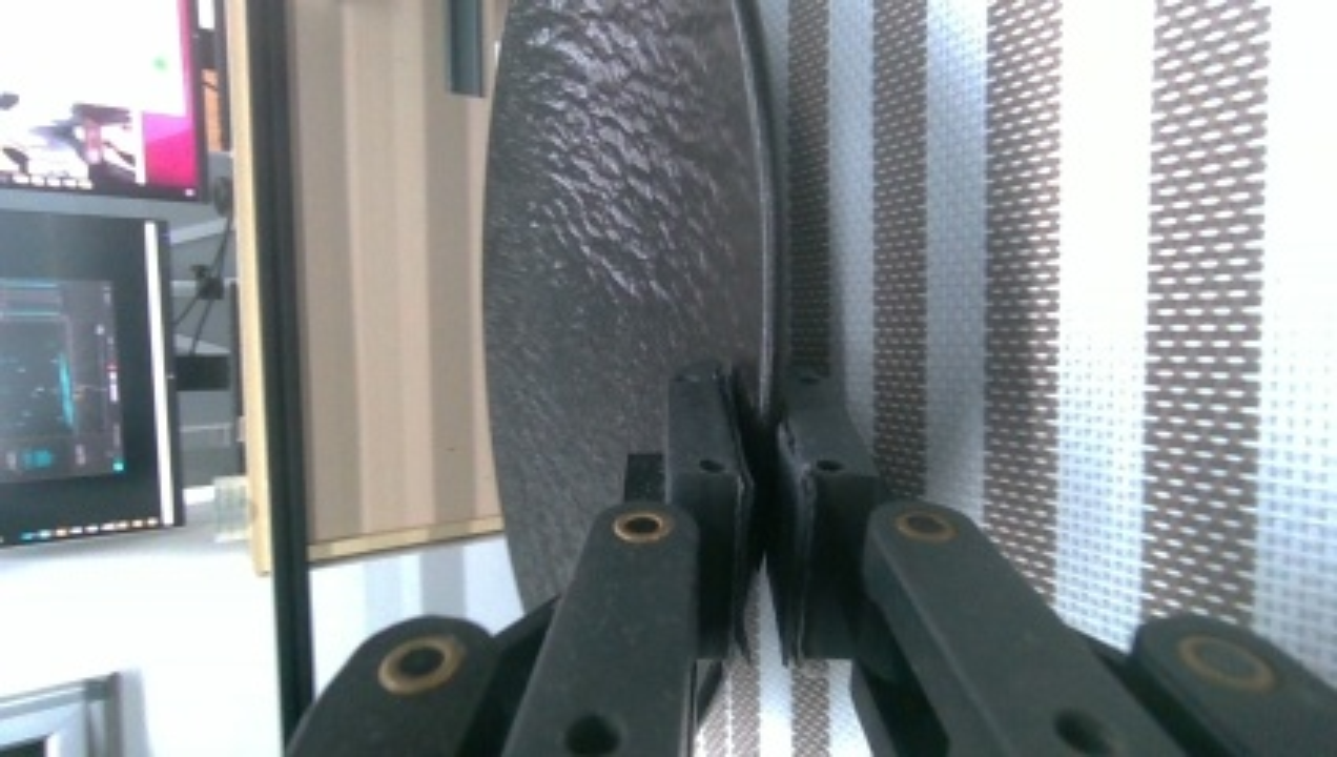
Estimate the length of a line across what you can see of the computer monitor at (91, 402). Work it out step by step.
Physical span: about 59.0 cm
Endpoints: (91, 219), (91, 534)
Apparent span = 534 - 219 = 315 px
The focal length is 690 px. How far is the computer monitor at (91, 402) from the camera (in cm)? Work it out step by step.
Distance from the camera = focal length * physical span / apparent span = 690 * 59.0 / 315 = 129.2 cm
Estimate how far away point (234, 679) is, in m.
1.035
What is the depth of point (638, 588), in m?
0.062
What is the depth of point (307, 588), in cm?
82.8
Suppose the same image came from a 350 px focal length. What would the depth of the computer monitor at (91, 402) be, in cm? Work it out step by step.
Distance from the camera = focal length * physical span / apparent span = 350 * 59.0 / 315 = 65.6 cm
